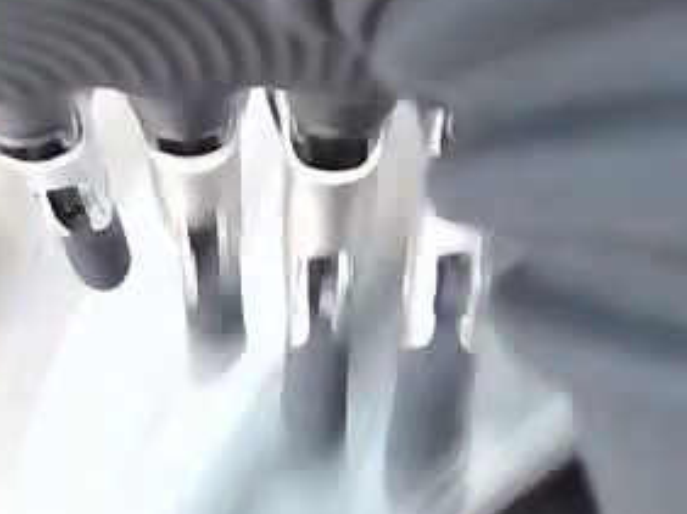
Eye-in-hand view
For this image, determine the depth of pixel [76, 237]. 0.165 meters
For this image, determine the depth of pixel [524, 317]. 0.068 meters
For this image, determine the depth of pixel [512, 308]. 0.069 meters
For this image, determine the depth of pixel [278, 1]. 0.081 meters
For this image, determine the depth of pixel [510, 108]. 0.067 meters
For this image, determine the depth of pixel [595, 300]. 0.064 meters
